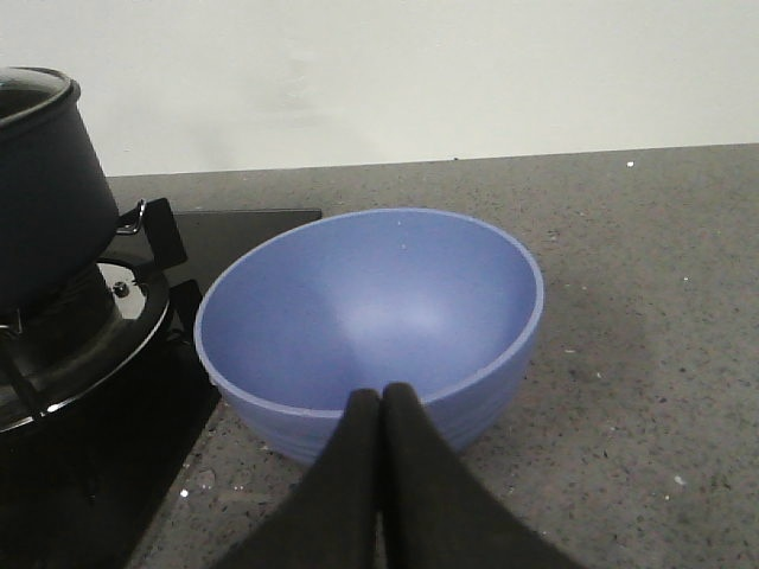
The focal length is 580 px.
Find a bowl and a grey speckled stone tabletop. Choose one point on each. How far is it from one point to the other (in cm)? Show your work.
Bowl: pixel (369, 327), depth ≈ 31.8 cm
Grey speckled stone tabletop: pixel (640, 296), depth ≈ 33.5 cm
Offset across the image ≈ 15.6 cm
Depth offset = 33.5 - 31.8 = 1.7 cm
Distance = √(offset across the image² + depth offset²) = √(15.6² + 1.7²) = 15.7 cm
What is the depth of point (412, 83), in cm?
52.0
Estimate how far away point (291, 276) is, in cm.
29.9
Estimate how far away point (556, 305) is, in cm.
33.8
